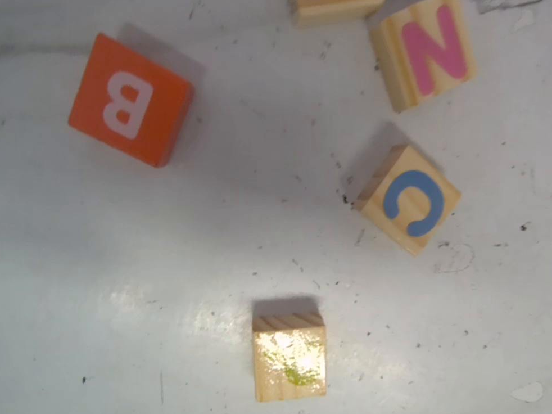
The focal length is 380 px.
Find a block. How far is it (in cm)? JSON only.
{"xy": [131, 106], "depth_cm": 12.2}
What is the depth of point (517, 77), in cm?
15.6
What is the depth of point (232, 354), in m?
0.166
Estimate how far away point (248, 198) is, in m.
0.151
